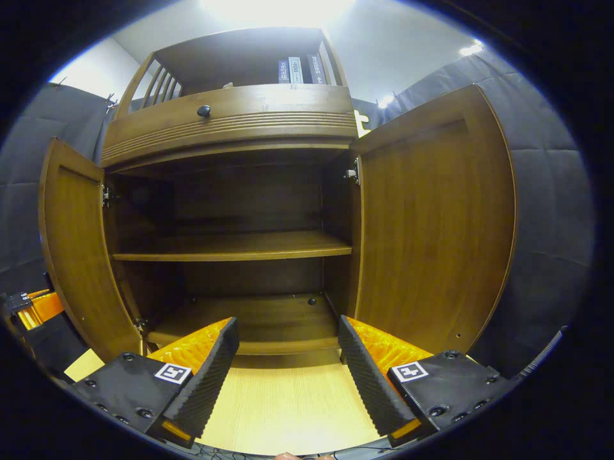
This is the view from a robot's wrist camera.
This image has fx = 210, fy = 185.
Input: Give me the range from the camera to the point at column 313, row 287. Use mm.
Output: 763 mm.
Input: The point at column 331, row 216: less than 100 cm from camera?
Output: Yes.
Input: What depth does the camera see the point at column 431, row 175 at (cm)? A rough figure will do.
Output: 18 cm.
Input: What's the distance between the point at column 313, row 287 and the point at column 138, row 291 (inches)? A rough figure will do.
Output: 24 in.
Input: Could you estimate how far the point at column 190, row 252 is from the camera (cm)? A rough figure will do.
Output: 37 cm.
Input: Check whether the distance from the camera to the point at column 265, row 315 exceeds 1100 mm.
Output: No.
